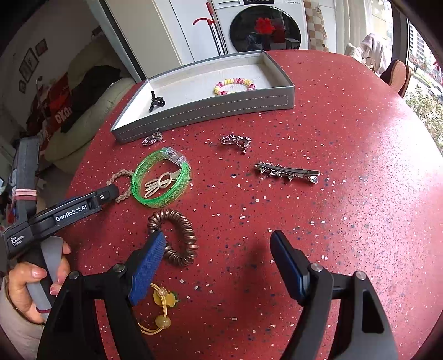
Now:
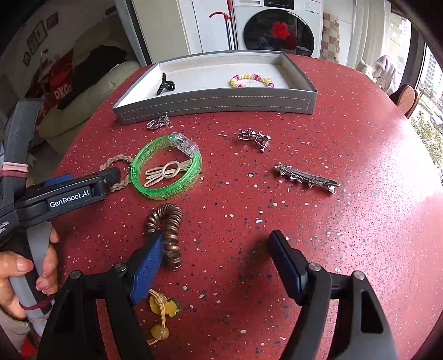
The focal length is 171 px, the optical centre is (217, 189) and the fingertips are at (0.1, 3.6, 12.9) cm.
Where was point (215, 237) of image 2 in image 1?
[205, 235]
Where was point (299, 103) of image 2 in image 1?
[278, 100]
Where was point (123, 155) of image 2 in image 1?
[125, 171]
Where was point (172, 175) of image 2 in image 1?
[166, 185]
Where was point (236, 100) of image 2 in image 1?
[219, 108]
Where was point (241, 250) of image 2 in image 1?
[227, 244]
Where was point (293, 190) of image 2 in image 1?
[274, 185]
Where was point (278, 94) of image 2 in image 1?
[258, 95]
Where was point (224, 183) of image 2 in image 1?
[211, 187]
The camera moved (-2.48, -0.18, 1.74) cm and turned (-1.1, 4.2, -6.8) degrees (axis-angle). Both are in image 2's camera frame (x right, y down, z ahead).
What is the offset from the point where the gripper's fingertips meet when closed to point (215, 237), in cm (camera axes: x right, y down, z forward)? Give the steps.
In image 1: (205, 235)
Lens distortion: small
Without the rotation = (205, 235) rotated by (1.1, -4.2, 6.8) degrees = (187, 229)
Shift in x = 187 − 215 = -28 px
Pixels from centre = 187 − 217 = -30 px
Depth = (focal length × move right − pixels from centre × move ahead) ÷ shift = (171 × (-2.48) − (-30) × 1.74) ÷ (-28) = (-424.08 − (-52.2)) ÷ (-28) = -371.88 ÷ (-28) = 13.3 cm
Right of the camera ≈ -0.1 cm
Down from the camera ≈ 3.9 cm
From the fingertips = (right, down, depth) − fingertips = (-0.1, 3.9, 13.3) − (0.1, 3.6, 12.9) = (-0.2, 0.3, 0.4) cm
Between the fingers? yes
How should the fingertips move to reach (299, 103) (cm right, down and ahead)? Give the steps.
In image 1: (278, 100)
Lens distortion: too large to triangulate
Depth by eye ≈ 17.8 cm
Right of the camera ≈ 10.5 cm
Down from the camera ≈ -10.9 cm
From the fingertips = (right, down, depth) − fingertips = (10.5, -10.9, 17.8) − (0.1, 3.6, 12.9) = (10.4, -14.5, 4.9) cm
Between the fingers? no
